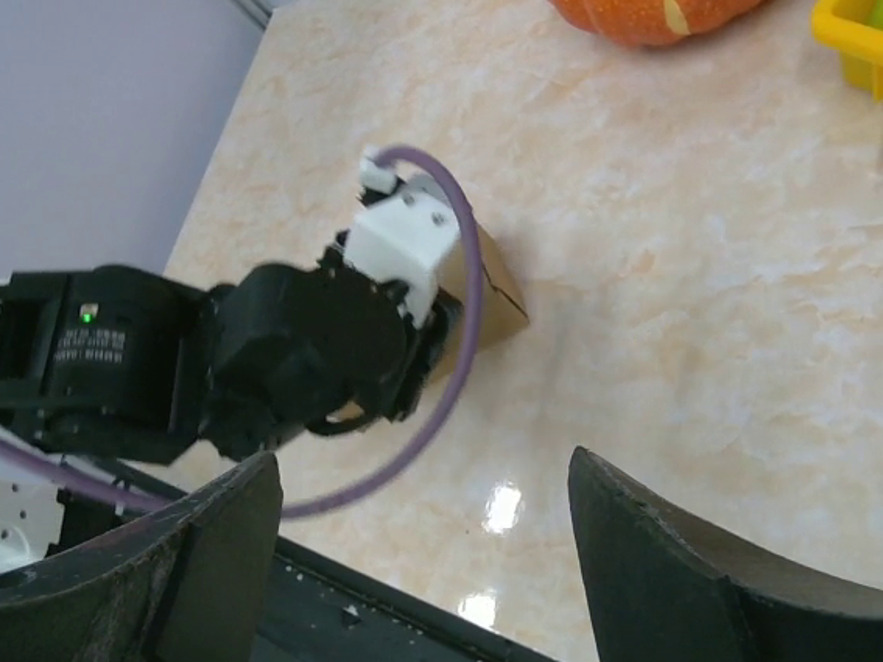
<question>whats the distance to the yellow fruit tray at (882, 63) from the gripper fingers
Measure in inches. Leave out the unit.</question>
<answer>14.5</answer>
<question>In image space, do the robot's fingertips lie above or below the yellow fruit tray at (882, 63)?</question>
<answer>below</answer>
